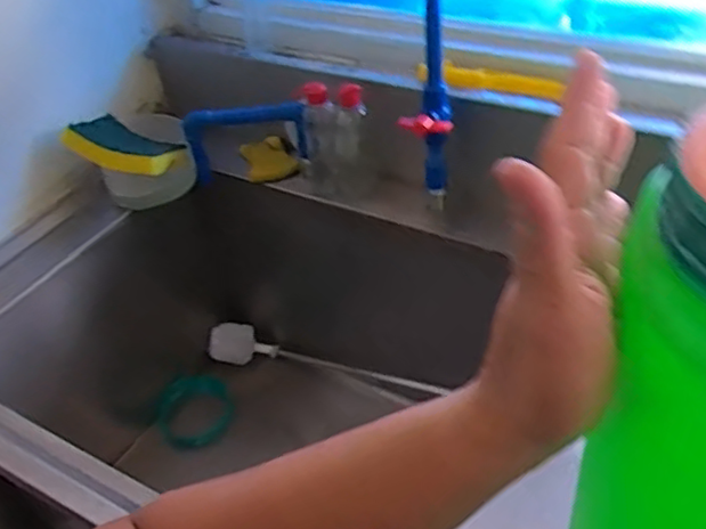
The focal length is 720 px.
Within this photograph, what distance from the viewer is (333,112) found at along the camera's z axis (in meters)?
0.955

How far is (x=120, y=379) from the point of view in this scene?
3.728 feet

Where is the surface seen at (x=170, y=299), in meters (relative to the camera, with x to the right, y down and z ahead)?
(-0.301, 0.057, 1.181)

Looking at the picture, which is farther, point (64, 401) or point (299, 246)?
point (299, 246)

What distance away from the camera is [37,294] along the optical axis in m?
0.903

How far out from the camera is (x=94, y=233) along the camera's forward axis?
1006 millimetres

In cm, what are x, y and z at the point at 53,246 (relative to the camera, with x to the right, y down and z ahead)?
(-41.3, -2.4, 98.6)

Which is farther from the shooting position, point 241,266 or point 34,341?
point 241,266

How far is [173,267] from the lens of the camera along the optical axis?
3.743ft

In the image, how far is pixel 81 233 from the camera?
1.009m

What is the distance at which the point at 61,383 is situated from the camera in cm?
104.5

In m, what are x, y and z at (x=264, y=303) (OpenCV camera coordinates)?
(-0.157, 0.069, 1.264)

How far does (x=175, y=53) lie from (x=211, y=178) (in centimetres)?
21.1

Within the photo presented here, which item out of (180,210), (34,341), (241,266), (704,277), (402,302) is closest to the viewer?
(704,277)

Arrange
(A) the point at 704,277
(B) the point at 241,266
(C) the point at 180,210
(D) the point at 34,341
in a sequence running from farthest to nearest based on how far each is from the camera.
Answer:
(B) the point at 241,266
(C) the point at 180,210
(D) the point at 34,341
(A) the point at 704,277

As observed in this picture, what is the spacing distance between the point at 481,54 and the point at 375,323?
1.898 feet

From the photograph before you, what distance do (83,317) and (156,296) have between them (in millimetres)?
169

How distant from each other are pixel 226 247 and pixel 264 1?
1.258 feet

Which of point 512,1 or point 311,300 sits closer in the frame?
point 512,1

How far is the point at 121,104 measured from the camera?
1.164 metres

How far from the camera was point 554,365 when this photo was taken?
0.841 ft

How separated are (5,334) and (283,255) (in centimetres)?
46.2

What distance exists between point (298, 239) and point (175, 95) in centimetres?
31.2
